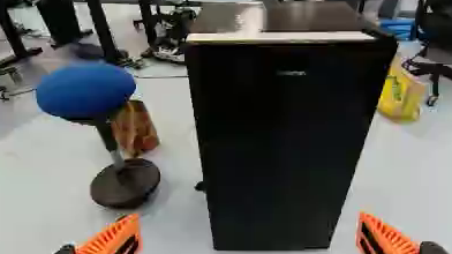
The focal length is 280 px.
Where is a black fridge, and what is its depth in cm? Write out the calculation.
Position in the image: (286, 120)
Edges: (195, 121), (371, 121)
Apparent size = 371 - 195 = 176 px
Real size ≈ 44.9 cm
Distance = focal length × real size / apparent size = 280 × 44.9 / 176 = 71.4 cm
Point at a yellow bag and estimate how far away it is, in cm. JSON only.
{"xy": [400, 94], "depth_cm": 168.6}
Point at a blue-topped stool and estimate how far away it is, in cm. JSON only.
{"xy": [85, 89], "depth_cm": 88.0}
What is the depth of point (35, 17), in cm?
379.0
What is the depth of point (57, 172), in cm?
141.5
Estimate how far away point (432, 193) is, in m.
1.298
